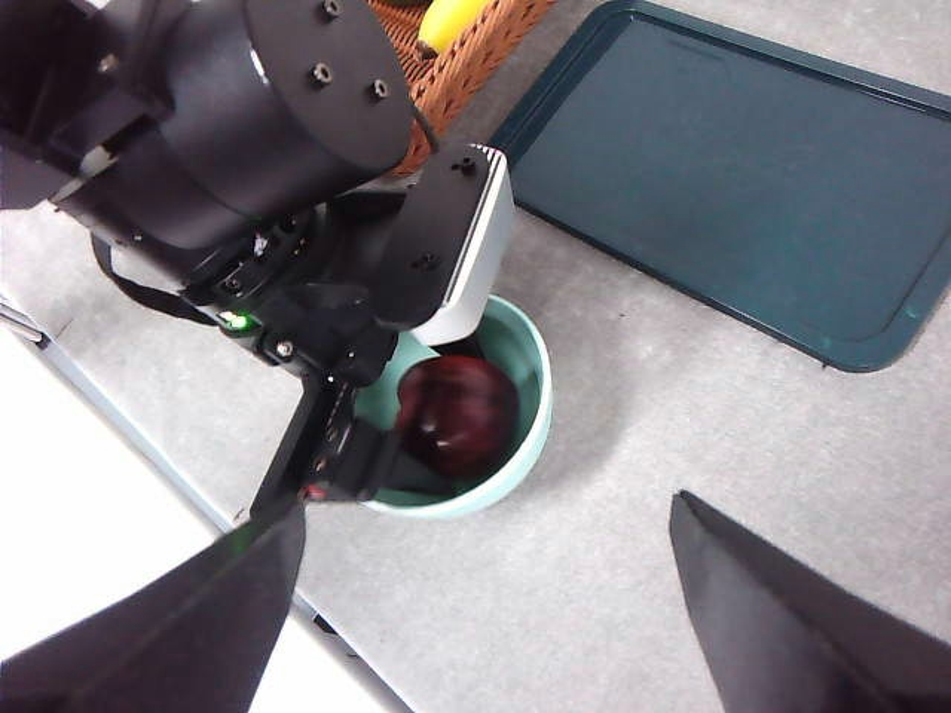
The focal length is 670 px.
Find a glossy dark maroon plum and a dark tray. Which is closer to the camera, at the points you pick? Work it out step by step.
Glossy dark maroon plum: at (456, 416), depth: about 30.5 cm
Dark tray: at (767, 177), depth: about 37.4 cm
Comparison: 30.5 < 37.4
Answer: glossy dark maroon plum
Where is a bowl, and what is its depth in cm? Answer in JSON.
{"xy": [510, 340], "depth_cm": 33.8}
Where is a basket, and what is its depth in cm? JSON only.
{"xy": [443, 82], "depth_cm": 39.3}
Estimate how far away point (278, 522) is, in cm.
10.9
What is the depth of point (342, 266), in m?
0.228
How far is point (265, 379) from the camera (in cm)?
42.4
